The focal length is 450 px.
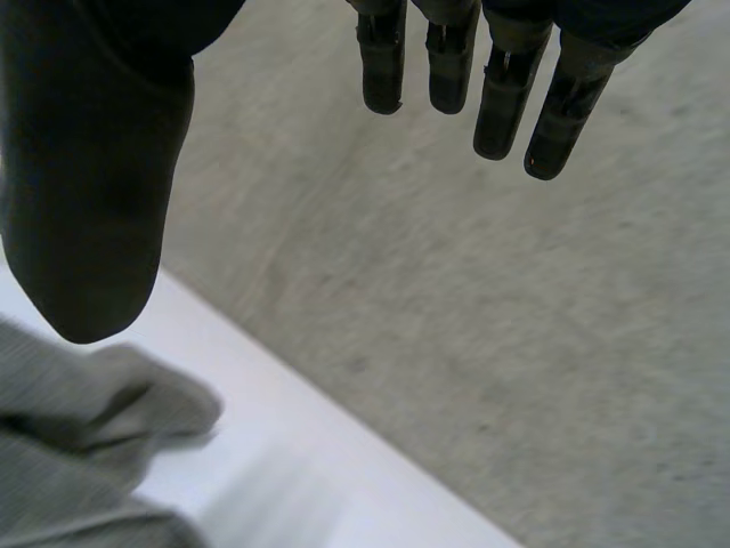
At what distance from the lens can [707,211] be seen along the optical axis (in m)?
0.561

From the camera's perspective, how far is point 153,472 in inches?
16.37

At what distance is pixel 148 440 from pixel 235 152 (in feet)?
1.478

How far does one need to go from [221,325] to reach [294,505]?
12.37 inches

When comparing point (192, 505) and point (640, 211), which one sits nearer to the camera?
point (192, 505)

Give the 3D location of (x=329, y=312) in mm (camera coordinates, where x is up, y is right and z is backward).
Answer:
(-64, -49, -689)

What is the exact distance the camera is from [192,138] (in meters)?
0.733

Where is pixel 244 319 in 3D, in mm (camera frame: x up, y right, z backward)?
(-79, -188, -725)

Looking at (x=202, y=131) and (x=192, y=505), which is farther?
(x=202, y=131)

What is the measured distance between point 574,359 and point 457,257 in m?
0.208

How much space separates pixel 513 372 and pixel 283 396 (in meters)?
0.324

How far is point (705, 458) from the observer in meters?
0.576

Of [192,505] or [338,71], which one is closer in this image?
[192,505]

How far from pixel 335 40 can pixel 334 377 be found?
0.506 m

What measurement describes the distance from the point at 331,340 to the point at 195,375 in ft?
0.684

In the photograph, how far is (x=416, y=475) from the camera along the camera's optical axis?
25.43 inches

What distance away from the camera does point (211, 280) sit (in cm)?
73.6

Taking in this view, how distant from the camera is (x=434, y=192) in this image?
2.103 ft

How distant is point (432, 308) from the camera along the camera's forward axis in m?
0.650

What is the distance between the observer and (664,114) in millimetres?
567

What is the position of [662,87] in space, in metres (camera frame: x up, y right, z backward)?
(0.233, 0.383, -0.566)
